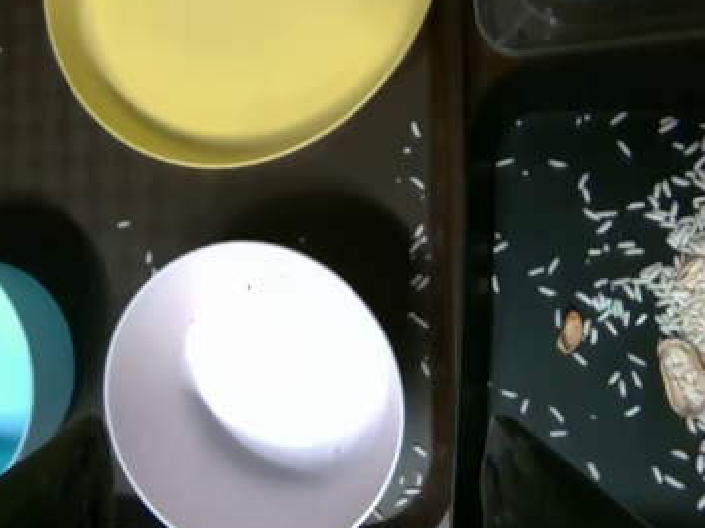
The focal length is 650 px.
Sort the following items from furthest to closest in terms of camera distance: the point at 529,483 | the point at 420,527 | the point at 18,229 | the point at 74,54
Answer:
the point at 18,229, the point at 74,54, the point at 420,527, the point at 529,483

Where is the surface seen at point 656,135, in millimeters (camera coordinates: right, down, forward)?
(112, -48, 249)

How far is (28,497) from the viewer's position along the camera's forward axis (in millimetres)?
75

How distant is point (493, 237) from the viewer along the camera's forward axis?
0.262 m

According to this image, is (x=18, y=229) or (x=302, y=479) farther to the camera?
(x=18, y=229)

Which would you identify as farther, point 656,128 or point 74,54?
point 74,54

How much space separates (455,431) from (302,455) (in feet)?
0.220

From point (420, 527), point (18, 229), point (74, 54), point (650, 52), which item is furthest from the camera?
point (18, 229)

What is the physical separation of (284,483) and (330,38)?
192 mm

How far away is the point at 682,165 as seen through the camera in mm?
247

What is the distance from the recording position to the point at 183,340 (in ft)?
0.925

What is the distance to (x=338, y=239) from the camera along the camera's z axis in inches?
10.87

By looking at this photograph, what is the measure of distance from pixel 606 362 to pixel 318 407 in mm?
115

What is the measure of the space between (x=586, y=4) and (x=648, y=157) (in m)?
0.062

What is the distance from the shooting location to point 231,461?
0.928 feet

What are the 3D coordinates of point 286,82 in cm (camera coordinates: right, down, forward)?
(-2.9, -8.0, 27.8)

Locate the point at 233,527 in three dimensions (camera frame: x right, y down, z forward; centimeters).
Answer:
(-4.8, 10.5, 25.7)

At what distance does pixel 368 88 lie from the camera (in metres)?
0.259

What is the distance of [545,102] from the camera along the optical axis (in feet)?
0.840

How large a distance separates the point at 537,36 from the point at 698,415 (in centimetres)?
15.2

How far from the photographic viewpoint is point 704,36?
241mm

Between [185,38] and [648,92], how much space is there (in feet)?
0.641

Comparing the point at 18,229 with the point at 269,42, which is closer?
the point at 269,42
